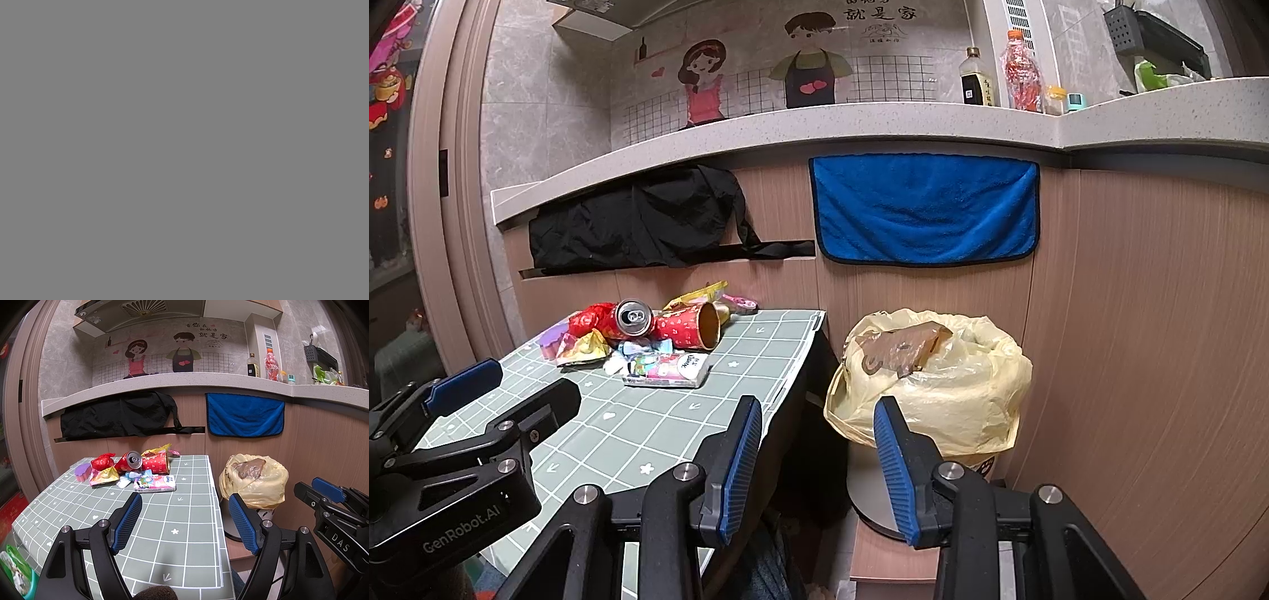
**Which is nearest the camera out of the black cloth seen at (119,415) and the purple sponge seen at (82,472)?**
purple sponge

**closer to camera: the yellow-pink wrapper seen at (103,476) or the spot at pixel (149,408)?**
yellow-pink wrapper seen at (103,476)

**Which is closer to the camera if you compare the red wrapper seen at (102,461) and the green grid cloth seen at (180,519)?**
green grid cloth

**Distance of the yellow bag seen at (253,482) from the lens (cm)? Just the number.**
37.4

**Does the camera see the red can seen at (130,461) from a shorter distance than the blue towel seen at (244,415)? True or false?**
True

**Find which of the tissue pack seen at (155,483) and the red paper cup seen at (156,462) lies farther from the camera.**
red paper cup

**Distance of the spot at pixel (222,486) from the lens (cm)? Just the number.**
45.0

